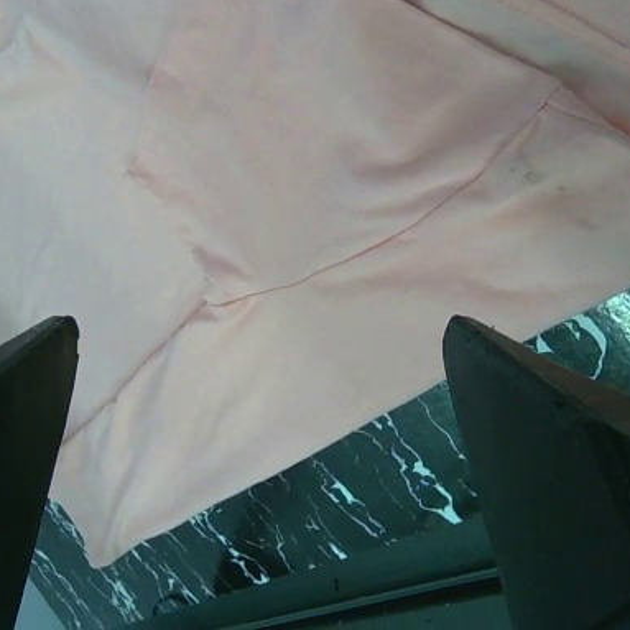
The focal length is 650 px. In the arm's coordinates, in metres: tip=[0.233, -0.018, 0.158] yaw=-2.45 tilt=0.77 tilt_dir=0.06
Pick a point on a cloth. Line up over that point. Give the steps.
Cloth: pixel (310, 111)
Spot straight below the gripper: (474, 174)
Error right in the image ≈ -0.081 m
Error up in the image ≈ 0.011 m
Image right, in the arm's axes = (cos(yaw), sin(yaw)) = (cos(-2.45), sin(-2.45)) = (-0.770, -0.638)
Image up, in the arm's axes = (-sin(yaw), cos(yaw)) = (0.638, -0.770)
Move = error right · image right + error up · image up = -0.081 · (-0.770, -0.638) + 0.011 · (0.638, -0.770) = (0.069, 0.043) m
Goal = tip + move = (0.233, -0.018) + (0.069, 0.043) = (0.302, 0.025) m
Distance to move = √(0.069² + 0.043²) = 0.081 m
Lined up before the move (within 0.02 m)? 0.081 ≥ 0.02, so no
